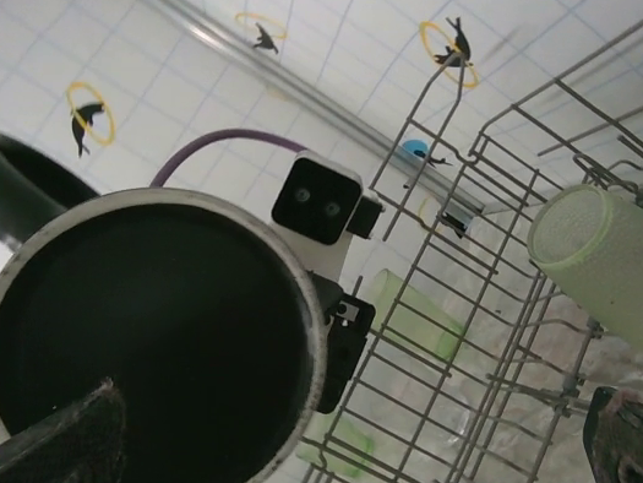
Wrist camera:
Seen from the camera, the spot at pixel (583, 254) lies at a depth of 25.9 cm.
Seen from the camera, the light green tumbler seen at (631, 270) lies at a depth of 25.7 cm.
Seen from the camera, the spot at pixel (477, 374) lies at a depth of 57.4 cm.
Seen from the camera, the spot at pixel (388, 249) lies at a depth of 90.2 cm.
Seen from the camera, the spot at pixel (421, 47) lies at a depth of 57.5 cm.
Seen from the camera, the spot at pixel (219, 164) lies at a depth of 85.7 cm.
